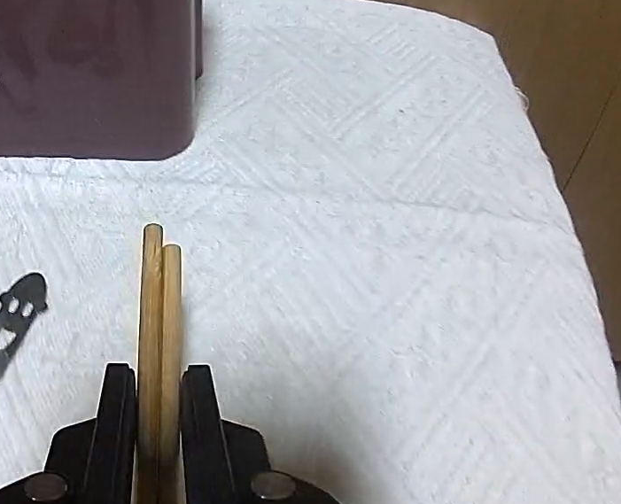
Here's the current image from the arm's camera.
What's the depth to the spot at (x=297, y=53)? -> 27.5 cm.
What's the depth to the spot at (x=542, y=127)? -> 40.1 cm.
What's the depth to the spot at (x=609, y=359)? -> 18.7 cm.
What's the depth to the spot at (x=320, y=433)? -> 15.7 cm.
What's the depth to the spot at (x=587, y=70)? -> 35.7 cm.
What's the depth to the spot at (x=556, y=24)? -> 33.1 cm.
